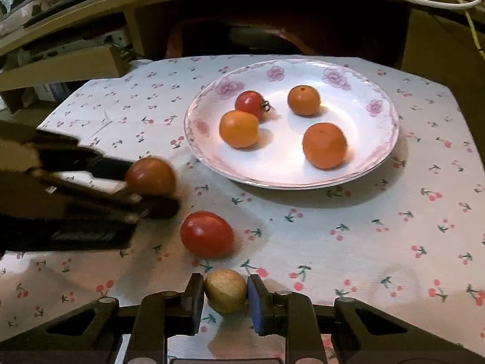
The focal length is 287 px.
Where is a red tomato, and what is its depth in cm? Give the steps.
Position in the image: (207, 234)
Endpoints: (180, 235), (234, 235)
Span in the image = 234 - 180 = 54 px
Real span ≈ 3.5 cm
Depth = focal length × real span / span in the image = 287 × 3.5 / 54 = 18.6 cm
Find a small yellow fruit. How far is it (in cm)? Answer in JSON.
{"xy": [226, 290], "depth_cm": 13.1}
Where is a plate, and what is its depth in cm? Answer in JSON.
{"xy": [370, 165], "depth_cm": 17.1}
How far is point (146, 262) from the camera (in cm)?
19.6
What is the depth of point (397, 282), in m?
0.15
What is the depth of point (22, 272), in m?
0.20
